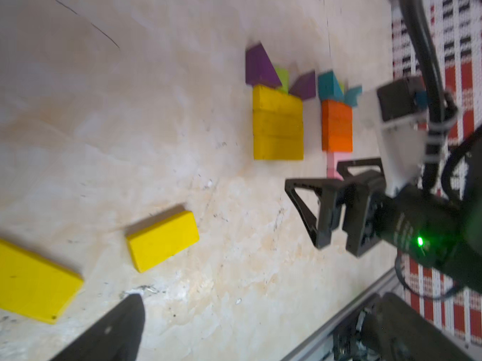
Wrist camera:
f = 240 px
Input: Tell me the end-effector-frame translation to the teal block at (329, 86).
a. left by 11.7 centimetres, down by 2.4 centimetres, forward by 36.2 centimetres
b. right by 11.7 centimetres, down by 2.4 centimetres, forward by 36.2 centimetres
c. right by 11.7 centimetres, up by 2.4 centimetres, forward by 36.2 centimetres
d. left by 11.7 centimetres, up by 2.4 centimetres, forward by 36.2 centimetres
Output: c
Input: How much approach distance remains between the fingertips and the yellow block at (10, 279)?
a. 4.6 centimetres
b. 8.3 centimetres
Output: a
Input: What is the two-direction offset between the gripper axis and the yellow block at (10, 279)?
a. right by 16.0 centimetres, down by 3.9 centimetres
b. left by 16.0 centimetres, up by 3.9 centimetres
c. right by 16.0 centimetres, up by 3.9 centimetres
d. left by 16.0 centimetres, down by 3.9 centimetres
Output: d
